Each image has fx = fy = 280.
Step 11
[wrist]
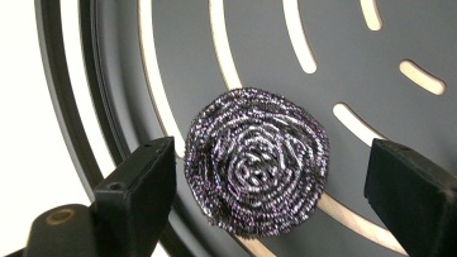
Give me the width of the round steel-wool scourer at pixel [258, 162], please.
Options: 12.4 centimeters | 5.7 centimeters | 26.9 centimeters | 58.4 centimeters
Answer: 5.7 centimeters
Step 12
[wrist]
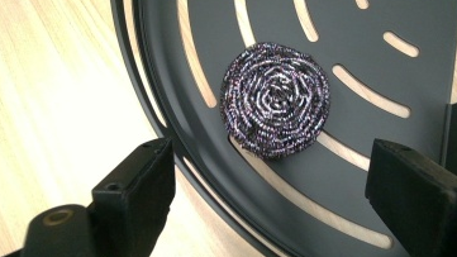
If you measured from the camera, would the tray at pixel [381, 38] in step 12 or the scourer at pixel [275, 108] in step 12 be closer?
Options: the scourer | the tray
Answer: the scourer
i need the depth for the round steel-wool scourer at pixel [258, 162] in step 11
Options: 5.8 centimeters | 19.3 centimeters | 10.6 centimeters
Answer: 10.6 centimeters
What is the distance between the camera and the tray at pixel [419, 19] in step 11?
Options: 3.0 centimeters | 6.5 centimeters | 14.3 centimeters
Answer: 14.3 centimeters
